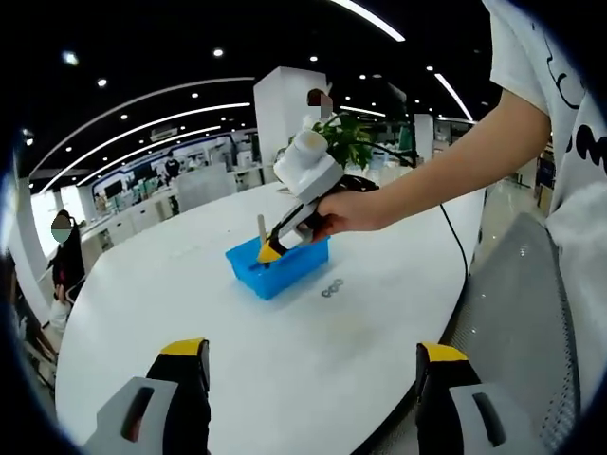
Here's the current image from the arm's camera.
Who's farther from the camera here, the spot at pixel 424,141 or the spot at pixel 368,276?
spot at pixel 424,141
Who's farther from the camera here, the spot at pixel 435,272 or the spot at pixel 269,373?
spot at pixel 435,272
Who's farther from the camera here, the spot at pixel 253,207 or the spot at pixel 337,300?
spot at pixel 253,207
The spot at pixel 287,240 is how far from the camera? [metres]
0.266
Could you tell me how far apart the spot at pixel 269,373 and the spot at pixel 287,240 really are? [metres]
0.171
